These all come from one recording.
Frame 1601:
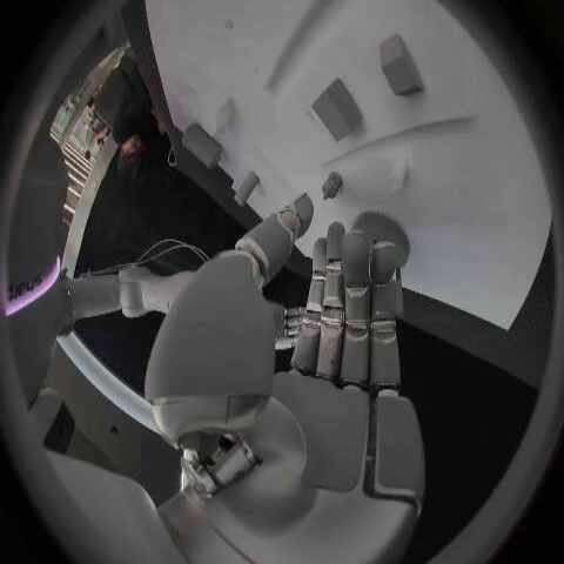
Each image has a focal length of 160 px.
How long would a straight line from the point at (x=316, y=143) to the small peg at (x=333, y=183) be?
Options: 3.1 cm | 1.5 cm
3.1 cm
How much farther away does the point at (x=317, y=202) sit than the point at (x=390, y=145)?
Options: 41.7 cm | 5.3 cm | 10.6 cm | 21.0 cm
10.6 cm
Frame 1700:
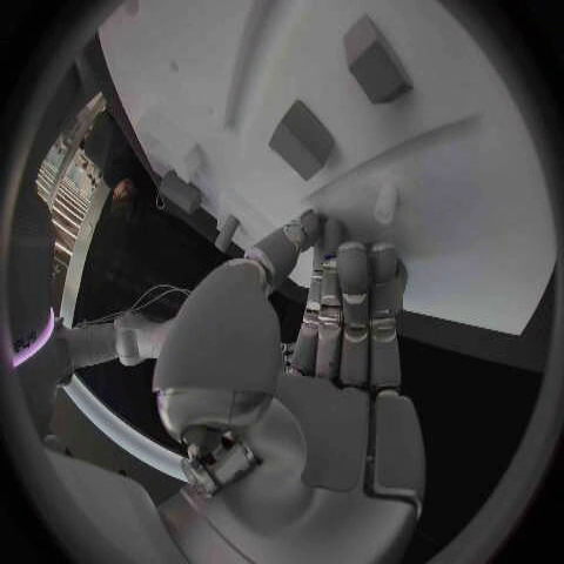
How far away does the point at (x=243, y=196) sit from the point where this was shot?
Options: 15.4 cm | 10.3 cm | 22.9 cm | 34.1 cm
15.4 cm
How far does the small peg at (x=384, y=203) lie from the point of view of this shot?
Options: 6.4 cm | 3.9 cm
6.4 cm
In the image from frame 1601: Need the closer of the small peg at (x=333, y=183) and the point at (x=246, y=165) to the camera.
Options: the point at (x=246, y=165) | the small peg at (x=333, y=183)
the small peg at (x=333, y=183)
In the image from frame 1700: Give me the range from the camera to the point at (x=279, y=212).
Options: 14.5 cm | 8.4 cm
14.5 cm
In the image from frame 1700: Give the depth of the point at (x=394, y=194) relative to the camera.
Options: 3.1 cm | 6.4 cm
6.4 cm
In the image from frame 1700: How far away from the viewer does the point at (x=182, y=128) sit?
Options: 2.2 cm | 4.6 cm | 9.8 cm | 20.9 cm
9.8 cm
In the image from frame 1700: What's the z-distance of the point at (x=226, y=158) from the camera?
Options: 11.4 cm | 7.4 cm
11.4 cm
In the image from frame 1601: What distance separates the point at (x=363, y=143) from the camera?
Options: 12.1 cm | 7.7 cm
7.7 cm
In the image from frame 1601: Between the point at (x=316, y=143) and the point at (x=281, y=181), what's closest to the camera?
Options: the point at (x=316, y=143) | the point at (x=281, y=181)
the point at (x=316, y=143)
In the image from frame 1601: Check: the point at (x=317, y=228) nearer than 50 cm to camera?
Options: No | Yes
Yes
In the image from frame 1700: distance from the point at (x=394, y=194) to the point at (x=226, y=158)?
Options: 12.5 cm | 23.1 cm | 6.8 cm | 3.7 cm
12.5 cm
